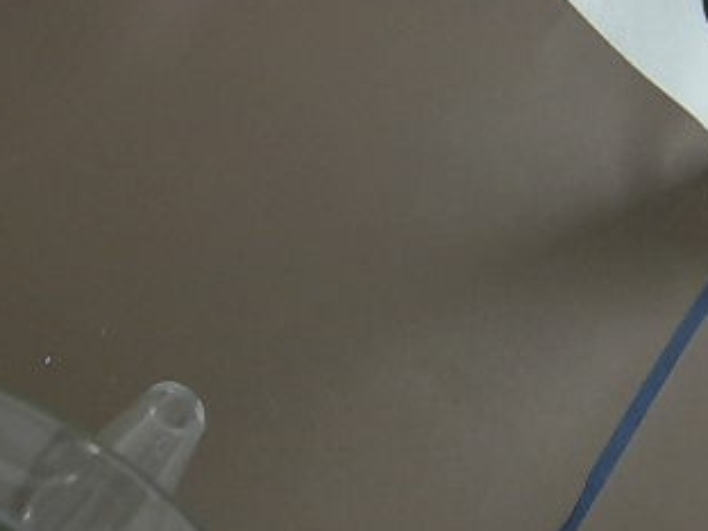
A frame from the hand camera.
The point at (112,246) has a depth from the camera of 46.1 cm.
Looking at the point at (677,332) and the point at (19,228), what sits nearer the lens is the point at (19,228).
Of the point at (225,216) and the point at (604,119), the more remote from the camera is the point at (604,119).
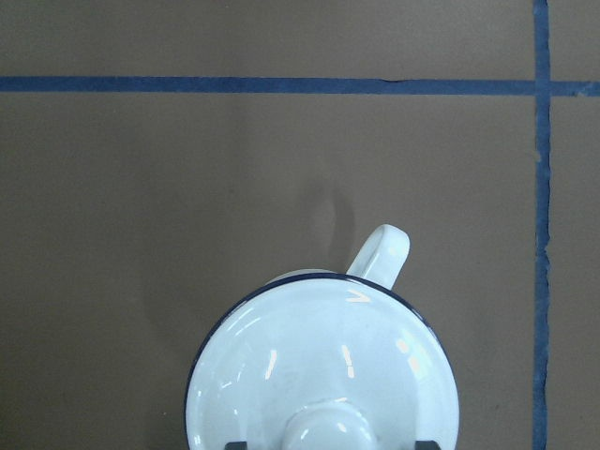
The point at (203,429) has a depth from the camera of 16.4 cm.
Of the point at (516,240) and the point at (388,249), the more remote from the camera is the point at (516,240).
